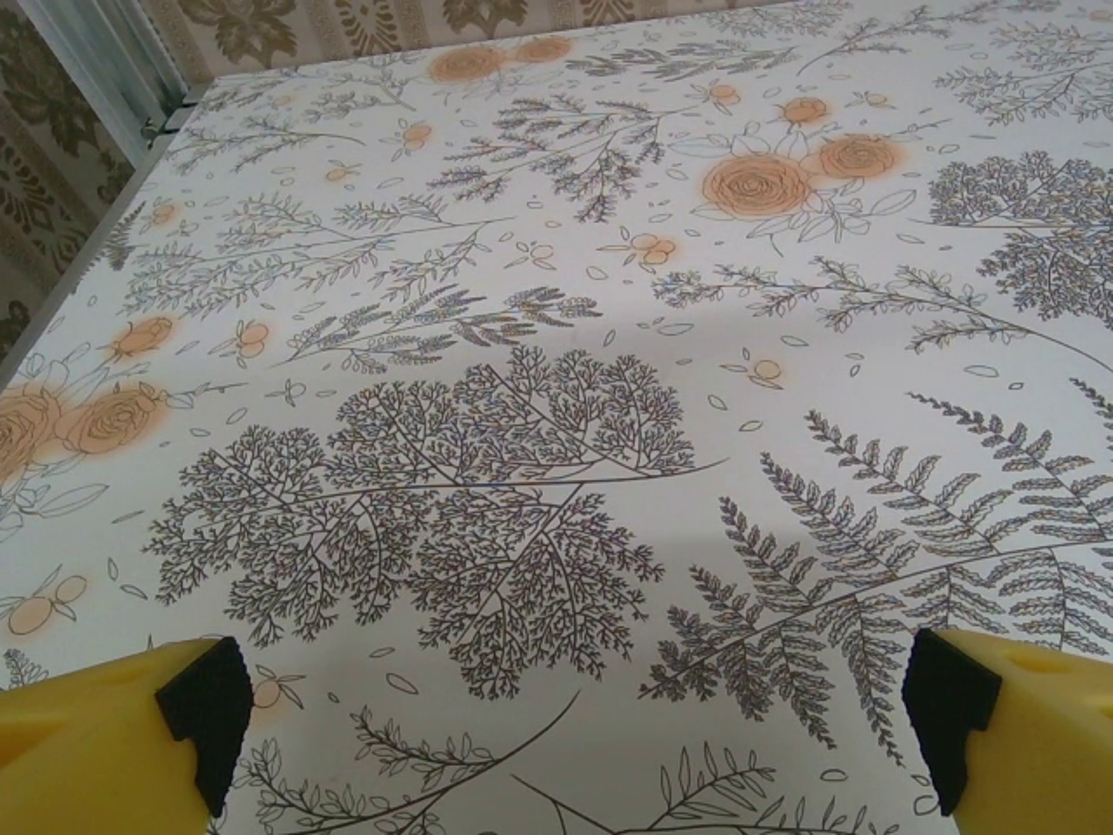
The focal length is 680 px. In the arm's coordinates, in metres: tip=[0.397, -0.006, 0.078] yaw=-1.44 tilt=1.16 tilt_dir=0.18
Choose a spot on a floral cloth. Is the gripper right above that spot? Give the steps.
Floral cloth: at (574, 392)
Spot straight below the gripper: (610, 775)
Error right in the image ≈ -0.005 m
Error up in the image ≈ 0.105 m
Image right, in the arm's axes = (cos(yaw), sin(yaw)) = (cos(-1.44), sin(-1.44)) = (0.130, -0.991)
Image up, in the arm's axes = (-sin(yaw), cos(yaw)) = (0.991, 0.130)
Move = error right × image right + error up × image up = -0.005 × (0.130, -0.991) + 0.105 × (0.991, 0.130) = (0.103, 0.019) m
New position = tip + move = (0.397, -0.006) + (0.103, 0.019) = (0.500, 0.013) m
Length of the move = √(0.103² + 0.019²) = 0.105 m
Lined up (within 0.02 m)? 0.105 ≥ 0.02, so no
